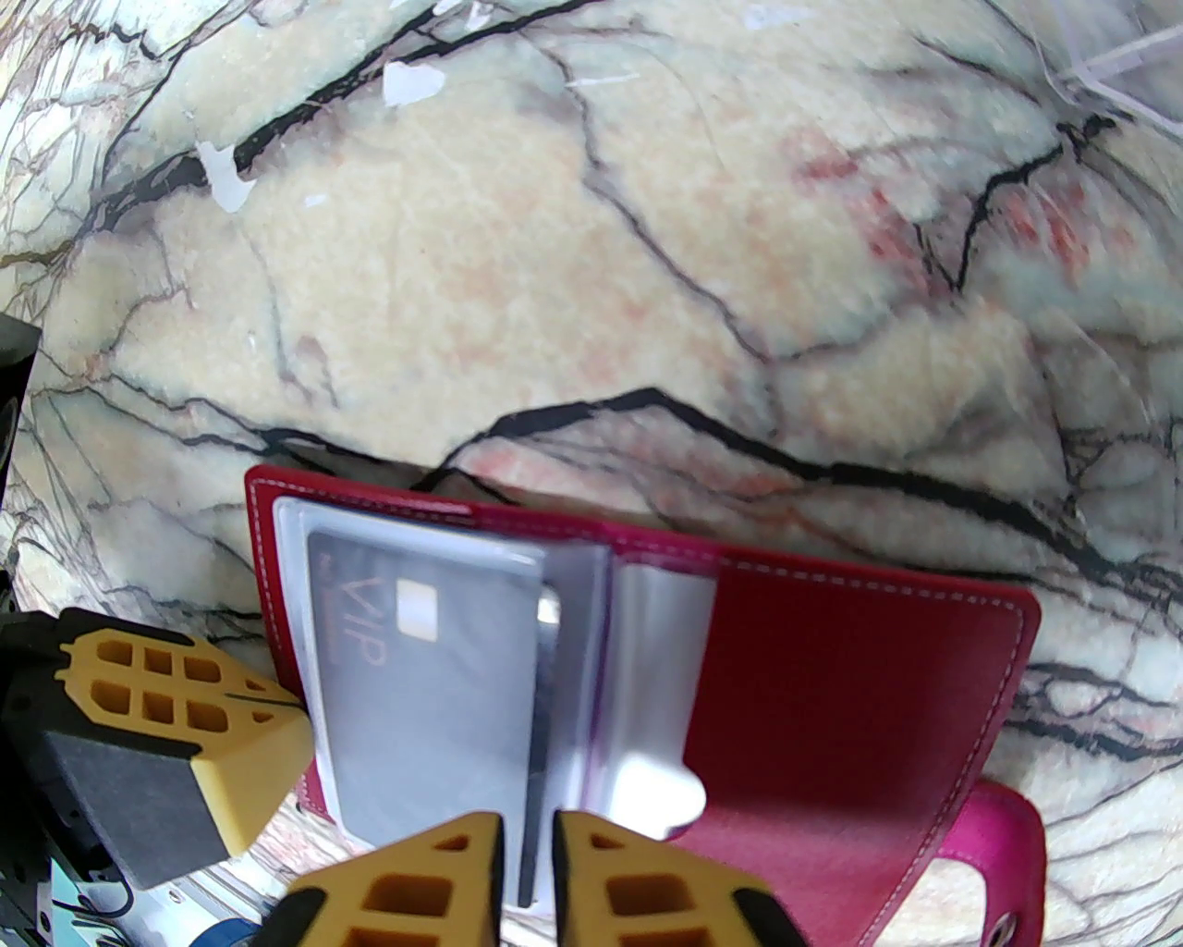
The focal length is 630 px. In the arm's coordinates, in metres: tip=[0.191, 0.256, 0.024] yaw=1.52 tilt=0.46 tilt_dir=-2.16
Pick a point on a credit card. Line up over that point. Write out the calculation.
Credit card: pixel (533, 738)
Going straight down, the gripper lands at: (580, 733)
Offset right in the image ≈ -0.009 m
Offset up in the image ≈ -0.001 m
Image right, in the arm's axes = (cos(yaw), sin(yaw)) = (cos(1.52), sin(1.52)) = (0.051, 0.999)
Image up, in the arm's axes = (-sin(yaw), cos(yaw)) = (-0.999, 0.051)
Move = offset right · image right + offset up · image up = -0.009 · (0.051, 0.999) + (-0.001) · (-0.999, 0.051) = (0.001, -0.009) m
Target = tip + move = (0.191, 0.256) + (0.001, -0.009) = (0.192, 0.247) m
Length of the move = √(0.001² + (-0.009)²) = 0.009 m
Lined up before the move (within 0.02 m)? 0.009 < 0.02, so yes
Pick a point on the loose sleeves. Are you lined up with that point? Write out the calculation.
Loose sleeves: pixel (645, 666)
Going straight down, the gripper lands at: (580, 733)
Offset right in the image ≈ 0.009 m
Offset up in the image ≈ 0.014 m
Image right, in the arm's axes = (cos(yaw), sin(yaw)) = (cos(1.52), sin(1.52)) = (0.051, 0.999)
Image up, in the arm's axes = (-sin(yaw), cos(yaw)) = (-0.999, 0.051)
Move = offset right · image right + offset up · image up = 0.009 · (0.051, 0.999) + 0.014 · (-0.999, 0.051) = (-0.014, 0.010) m
Target = tip + move = (0.191, 0.256) + (-0.014, 0.010) = (0.177, 0.266) m
Length of the move = √((-0.014)² + 0.010²) = 0.017 m
Lined up (within 0.02 m)? 0.017 < 0.02, so yes
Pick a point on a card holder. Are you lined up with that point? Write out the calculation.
Card holder: pixel (834, 683)
Going straight down, the gripper lands at: (580, 733)
Offset right in the image ≈ 0.042 m
Offset up in the image ≈ 0.016 m
Image right, in the arm's axes = (cos(yaw), sin(yaw)) = (cos(1.52), sin(1.52)) = (0.051, 0.999)
Image up, in the arm's axes = (-sin(yaw), cos(yaw)) = (-0.999, 0.051)
Move = offset right · image right + offset up · image up = 0.042 · (0.051, 0.999) + 0.016 · (-0.999, 0.051) = (-0.014, 0.043) m
Target = tip + move = (0.191, 0.256) + (-0.014, 0.043) = (0.177, 0.299) m
Length of the move = √((-0.014)² + 0.043²) = 0.045 m
Lined up (within 0.02 m)? 0.045 ≥ 0.02, so no
